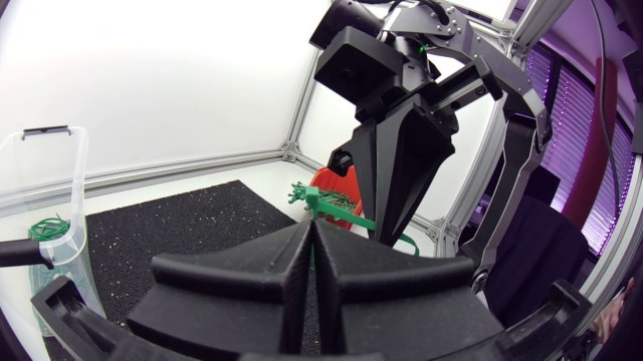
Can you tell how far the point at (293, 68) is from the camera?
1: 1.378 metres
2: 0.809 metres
2
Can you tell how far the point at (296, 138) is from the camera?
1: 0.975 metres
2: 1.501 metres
1
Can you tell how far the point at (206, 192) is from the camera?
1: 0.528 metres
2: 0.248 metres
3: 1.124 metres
1
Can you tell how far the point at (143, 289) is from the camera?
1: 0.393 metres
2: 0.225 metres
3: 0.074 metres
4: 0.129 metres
2
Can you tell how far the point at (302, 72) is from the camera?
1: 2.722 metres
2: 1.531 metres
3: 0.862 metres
3
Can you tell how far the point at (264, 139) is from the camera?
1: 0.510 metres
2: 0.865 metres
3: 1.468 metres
2
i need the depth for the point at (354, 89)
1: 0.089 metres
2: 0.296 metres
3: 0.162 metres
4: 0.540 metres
3
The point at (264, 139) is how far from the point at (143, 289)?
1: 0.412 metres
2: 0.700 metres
2
